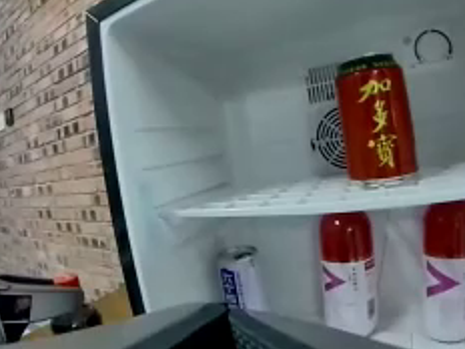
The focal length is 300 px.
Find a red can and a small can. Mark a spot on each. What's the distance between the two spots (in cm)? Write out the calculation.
Red can: pixel (375, 117), depth ≈ 24.1 cm
Small can: pixel (239, 279), depth ≈ 33.1 cm
Gap across the image ≈ 20.8 cm
Depth gap = 33.1 − 24.1 = 9.0 cm
Total distance = √(gap across the image² + depth gap²) = √(20.8² + 9.0²) = 22.7 cm
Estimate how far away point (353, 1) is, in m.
0.282
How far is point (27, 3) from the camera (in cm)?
125.2
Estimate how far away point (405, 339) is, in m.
0.314
